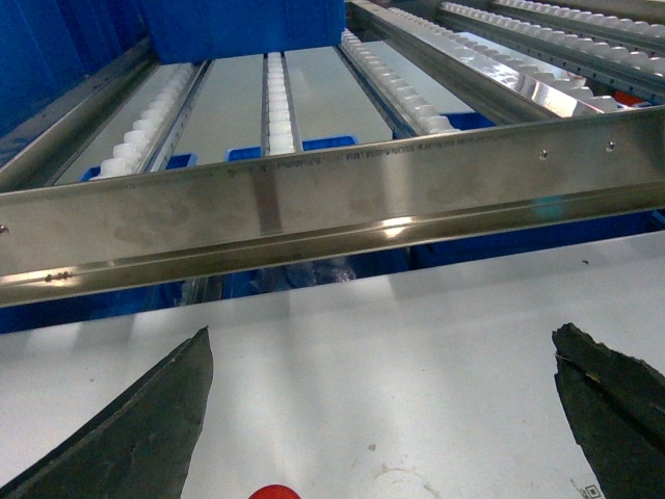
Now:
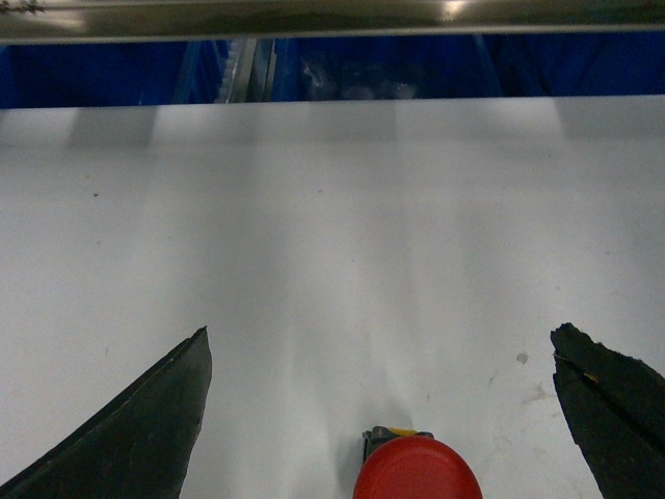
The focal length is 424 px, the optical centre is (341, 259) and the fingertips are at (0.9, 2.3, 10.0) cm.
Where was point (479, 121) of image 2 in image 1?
[341, 296]
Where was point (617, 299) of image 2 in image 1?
[431, 398]
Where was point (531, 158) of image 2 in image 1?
[375, 315]
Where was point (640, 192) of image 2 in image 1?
[442, 328]
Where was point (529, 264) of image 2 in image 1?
[375, 384]
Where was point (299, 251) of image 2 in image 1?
[228, 398]
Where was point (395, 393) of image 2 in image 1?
[291, 484]
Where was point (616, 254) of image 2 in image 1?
[429, 369]
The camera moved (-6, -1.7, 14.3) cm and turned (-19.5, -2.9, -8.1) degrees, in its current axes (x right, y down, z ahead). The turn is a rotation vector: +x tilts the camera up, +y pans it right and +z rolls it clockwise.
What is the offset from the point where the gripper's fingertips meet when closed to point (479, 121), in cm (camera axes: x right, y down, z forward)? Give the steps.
Same point in image 1: (341, 296)
Lens distortion: small
With the camera's turn undone = (341, 296) rotated by (19.5, 2.9, 8.1) degrees = (368, 151)
Shift in x = 368 - 479 = -111 px
Pixels from centre = 368 - 341 = 27 px
Depth = (focal length * move right - pixels from centre * move ahead) / shift = (424 * (-6) - 27 * 14.3) / (-111) = (-2544 - 386.1) / (-111) = -2930.1 / (-111) = 26.4 cm
Right of the camera = (x - centre x) * depth / focal length = (479 - 341) * 26.4 / 424 = 8.6 cm
Down from the camera = (y - centre y) * depth / focal length = (121 - 259) * 26.4 / 424 = -8.6 cm
From the fingertips = (right, down, depth) - fingertips = (8.6, -8.6, 26.4) - (0.9, 2.3, 10.0) = (7.7, -10.9, 16.4) cm
If I closed now, would that point be between the fingertips? no
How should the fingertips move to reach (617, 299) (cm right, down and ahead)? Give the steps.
Same point in image 1: (431, 398)
Lens distortion: small
With the camera's turn undone = (431, 398) rotated by (19.5, 2.9, 8.1) degrees = (439, 262)
Shift in x = 439 - 617 = -178 px
Pixels from centre = 439 - 341 = 98 px
Depth = (focal length * move right - pixels from centre * move ahead) / shift = (424 * (-6) - 98 * 14.3) / (-178) = (-2544 - 1401.4) / (-178) = -3945.4 / (-178) = 22.2 cm
Right of the camera = (x - centre x) * depth / focal length = (617 - 341) * 22.2 / 424 = 14.5 cm
Down from the camera = (y - centre y) * depth / focal length = (299 - 259) * 22.2 / 424 = 2.1 cm
From the fingertips = (right, down, depth) - fingertips = (14.5, 2.1, 22.2) - (0.9, 2.3, 10.0) = (13.6, -0.2, 12.2) cm
If I closed now, would that point be between the fingertips? no
